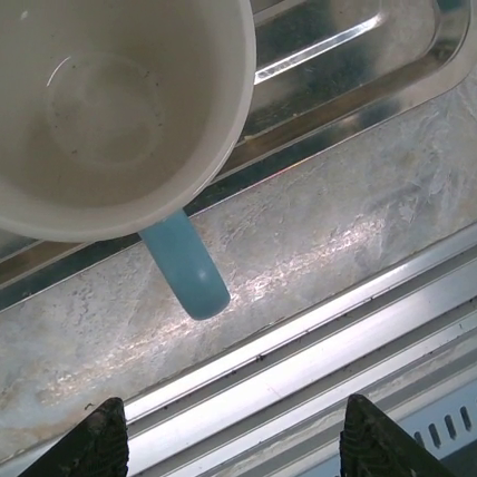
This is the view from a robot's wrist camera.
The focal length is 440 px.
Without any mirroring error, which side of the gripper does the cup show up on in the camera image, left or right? Left.
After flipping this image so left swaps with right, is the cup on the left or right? Right.
